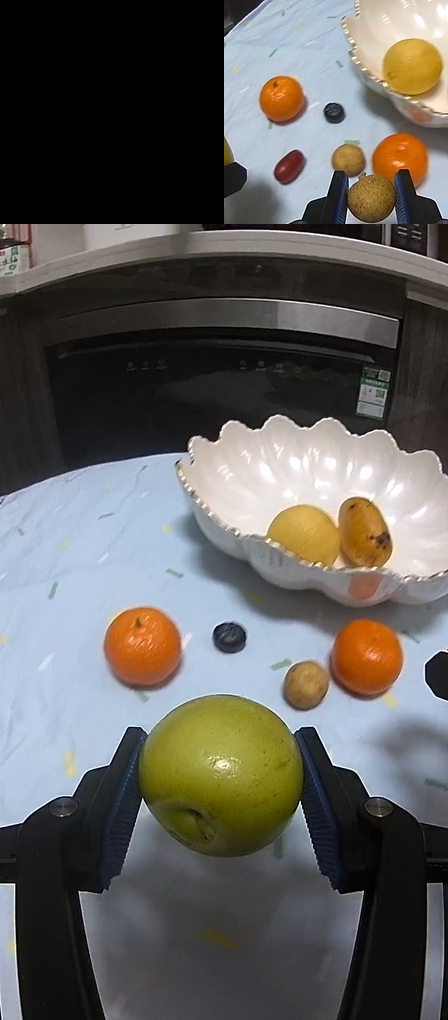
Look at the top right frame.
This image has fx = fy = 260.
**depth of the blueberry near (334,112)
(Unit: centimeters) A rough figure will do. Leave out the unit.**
25

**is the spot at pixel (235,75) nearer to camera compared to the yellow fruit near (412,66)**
no

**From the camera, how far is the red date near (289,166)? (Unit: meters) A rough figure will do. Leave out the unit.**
0.21

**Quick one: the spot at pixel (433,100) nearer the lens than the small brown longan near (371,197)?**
no

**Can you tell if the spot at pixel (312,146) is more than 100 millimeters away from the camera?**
yes

